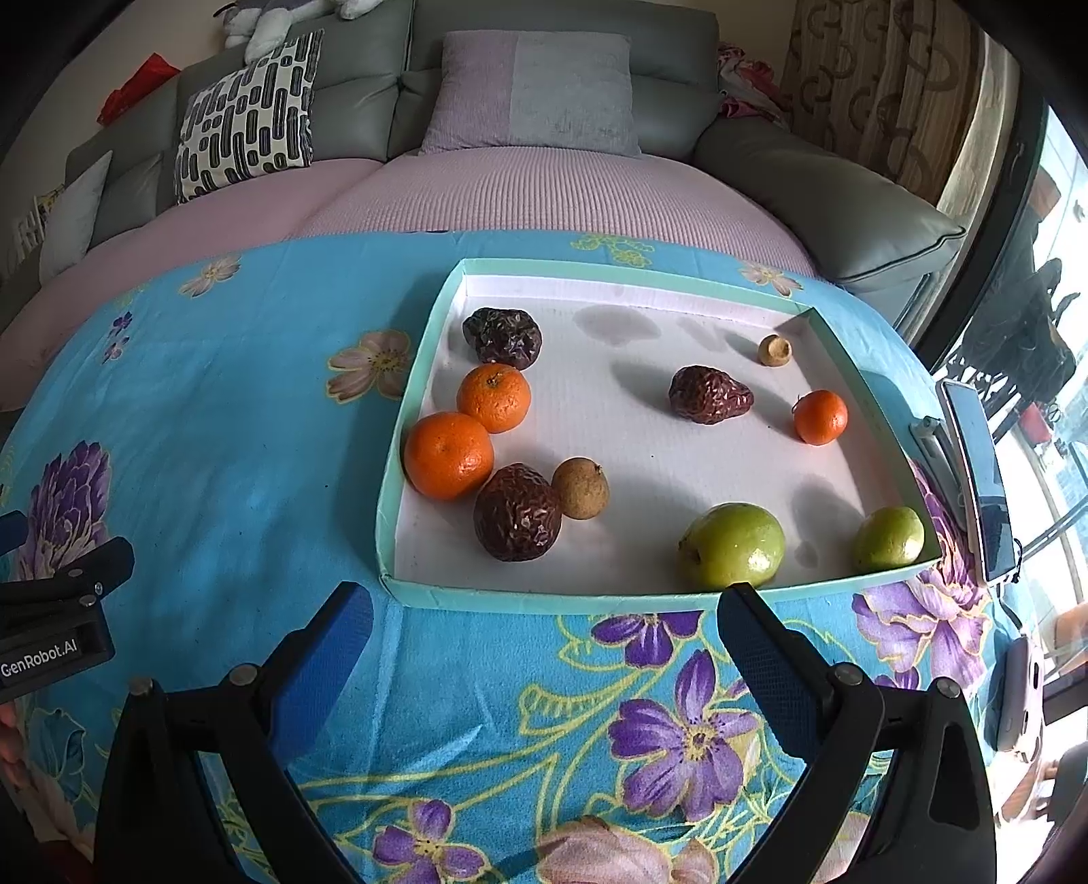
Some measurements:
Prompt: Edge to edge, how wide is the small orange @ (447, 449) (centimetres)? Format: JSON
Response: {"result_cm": 3.8}

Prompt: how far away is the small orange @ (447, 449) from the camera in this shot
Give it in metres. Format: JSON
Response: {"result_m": 0.168}

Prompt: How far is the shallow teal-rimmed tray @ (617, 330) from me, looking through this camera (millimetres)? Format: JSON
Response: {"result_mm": 274}

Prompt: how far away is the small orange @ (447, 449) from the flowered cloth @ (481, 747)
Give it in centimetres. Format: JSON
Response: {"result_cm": 11.9}

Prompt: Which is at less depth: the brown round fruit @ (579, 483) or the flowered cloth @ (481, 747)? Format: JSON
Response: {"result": "flowered cloth"}

